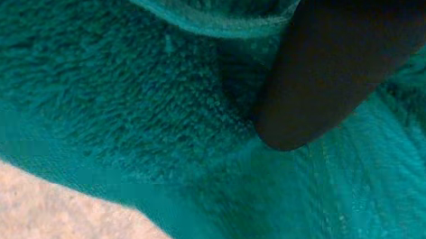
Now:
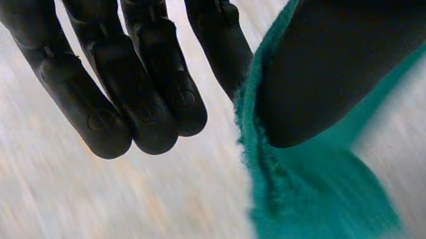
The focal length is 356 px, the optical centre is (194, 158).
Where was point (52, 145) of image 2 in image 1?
out of view
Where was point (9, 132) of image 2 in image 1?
out of view
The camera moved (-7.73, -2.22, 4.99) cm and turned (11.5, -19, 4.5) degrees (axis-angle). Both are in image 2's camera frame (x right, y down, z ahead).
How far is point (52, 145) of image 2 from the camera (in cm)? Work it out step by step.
Match in image 1: out of view, so can't triangulate
Depth ≈ 56.5 cm
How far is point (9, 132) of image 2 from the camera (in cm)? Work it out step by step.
Match in image 1: out of view, so can't triangulate
Depth ≈ 57.0 cm
